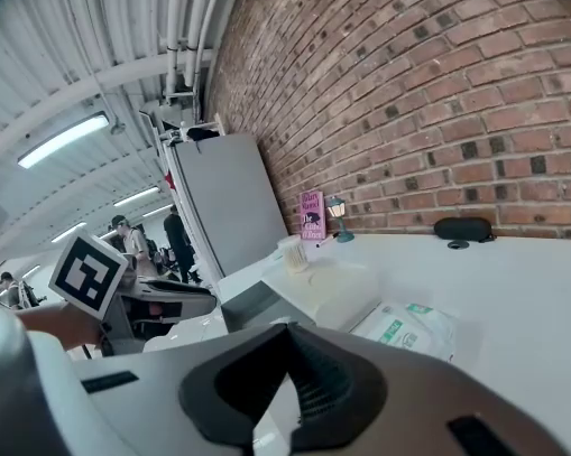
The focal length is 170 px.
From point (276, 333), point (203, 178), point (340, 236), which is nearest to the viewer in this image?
point (276, 333)

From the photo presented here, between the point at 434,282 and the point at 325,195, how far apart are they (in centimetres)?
61.6

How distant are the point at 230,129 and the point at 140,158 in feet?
8.789

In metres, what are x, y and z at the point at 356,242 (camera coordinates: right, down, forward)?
(0.275, 0.054, 0.629)

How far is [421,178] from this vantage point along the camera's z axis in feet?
1.412

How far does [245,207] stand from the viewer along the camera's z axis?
997 millimetres

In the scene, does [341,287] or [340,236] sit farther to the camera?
[340,236]

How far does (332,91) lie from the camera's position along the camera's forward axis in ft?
1.821

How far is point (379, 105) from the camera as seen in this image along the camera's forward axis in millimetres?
445

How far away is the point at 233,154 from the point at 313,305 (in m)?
0.997

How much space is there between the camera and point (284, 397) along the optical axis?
0.539 ft

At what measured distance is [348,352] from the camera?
64mm

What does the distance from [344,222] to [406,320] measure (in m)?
0.631

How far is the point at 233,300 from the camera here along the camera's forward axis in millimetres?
378

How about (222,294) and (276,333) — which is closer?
(276,333)

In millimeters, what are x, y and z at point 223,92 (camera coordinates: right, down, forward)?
(-573, -1284, 1329)

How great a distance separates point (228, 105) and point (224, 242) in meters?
1.287

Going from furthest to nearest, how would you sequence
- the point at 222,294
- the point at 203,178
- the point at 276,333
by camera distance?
the point at 203,178 > the point at 222,294 > the point at 276,333

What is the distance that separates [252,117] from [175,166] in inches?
25.03

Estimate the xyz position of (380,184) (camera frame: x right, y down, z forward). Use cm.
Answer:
(33.8, -16.0, 55.5)

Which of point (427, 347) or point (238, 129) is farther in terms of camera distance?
point (238, 129)

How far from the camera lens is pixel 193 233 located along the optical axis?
884 millimetres

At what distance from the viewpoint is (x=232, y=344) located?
0.072 meters
